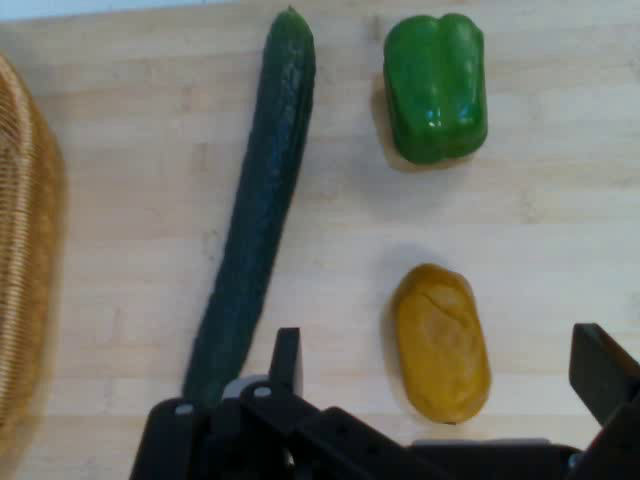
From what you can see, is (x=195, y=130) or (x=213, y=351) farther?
(x=195, y=130)

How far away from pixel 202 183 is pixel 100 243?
8.6 cm

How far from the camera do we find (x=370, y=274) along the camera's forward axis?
1.339ft

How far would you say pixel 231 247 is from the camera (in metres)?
0.387

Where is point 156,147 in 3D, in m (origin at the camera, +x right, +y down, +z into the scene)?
(-0.124, -0.069, 0.458)

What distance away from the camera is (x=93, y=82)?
48.1cm

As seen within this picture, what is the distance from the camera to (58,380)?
0.421 meters

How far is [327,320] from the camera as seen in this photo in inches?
15.91

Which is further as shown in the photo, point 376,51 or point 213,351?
point 376,51

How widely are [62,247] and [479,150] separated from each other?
1.011 ft

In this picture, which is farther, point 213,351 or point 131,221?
point 131,221

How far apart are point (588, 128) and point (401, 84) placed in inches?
5.50

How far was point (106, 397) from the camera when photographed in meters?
0.413

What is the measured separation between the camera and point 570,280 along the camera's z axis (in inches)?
15.40

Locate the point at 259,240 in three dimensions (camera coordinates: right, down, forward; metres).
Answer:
(-0.039, 0.001, 0.382)

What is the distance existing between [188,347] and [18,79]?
0.215m

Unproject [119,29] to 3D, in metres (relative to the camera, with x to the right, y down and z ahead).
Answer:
(-0.162, -0.169, 0.491)

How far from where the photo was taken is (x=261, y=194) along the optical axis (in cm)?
38.7

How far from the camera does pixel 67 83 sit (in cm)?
48.4

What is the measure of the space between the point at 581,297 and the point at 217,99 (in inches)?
11.51

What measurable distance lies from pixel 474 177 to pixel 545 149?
5.1cm
